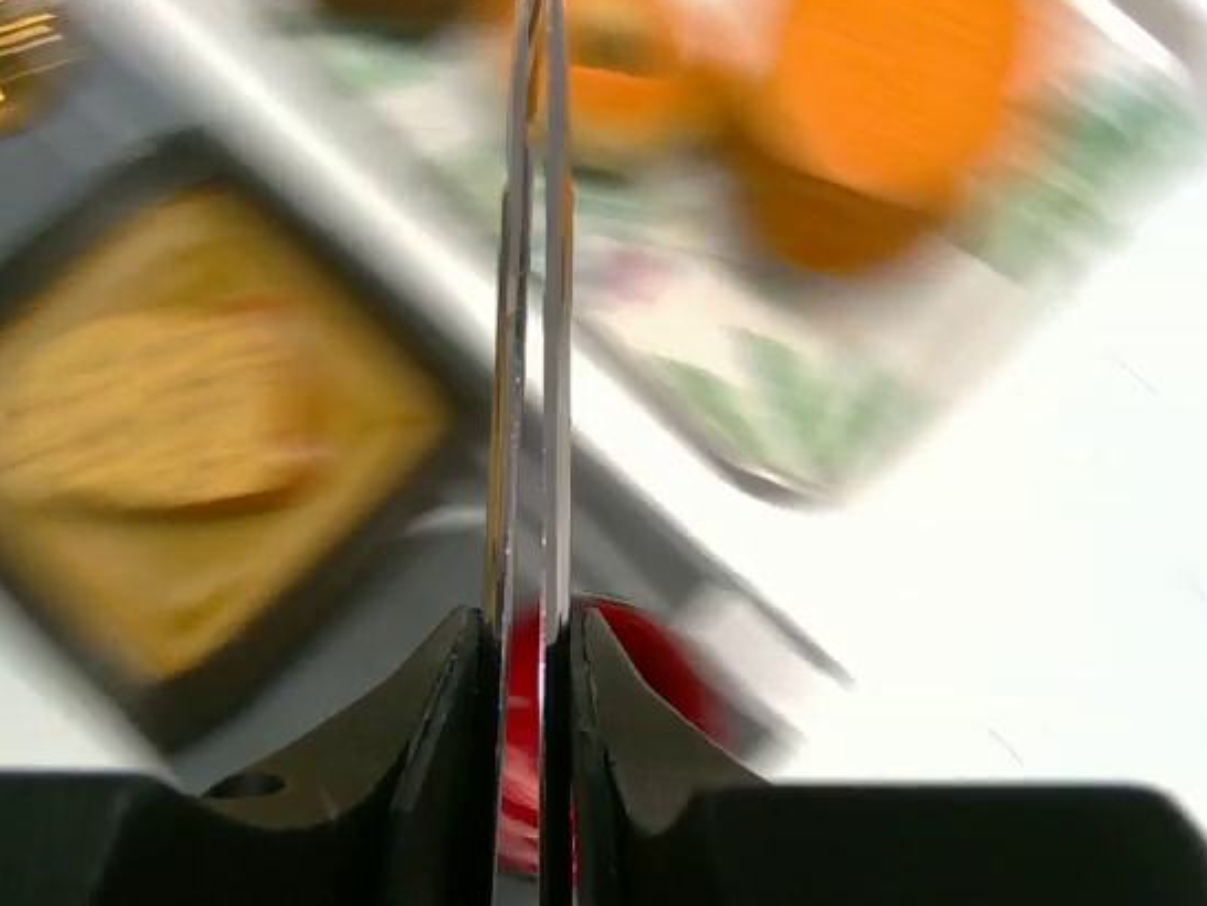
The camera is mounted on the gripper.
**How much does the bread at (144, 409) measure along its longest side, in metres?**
0.127 metres

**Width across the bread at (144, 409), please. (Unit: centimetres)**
8.5 centimetres

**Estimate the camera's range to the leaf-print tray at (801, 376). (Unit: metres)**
0.369 metres

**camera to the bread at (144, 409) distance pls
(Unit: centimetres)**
35.7 centimetres

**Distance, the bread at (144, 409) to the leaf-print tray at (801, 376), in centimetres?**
27.6 centimetres

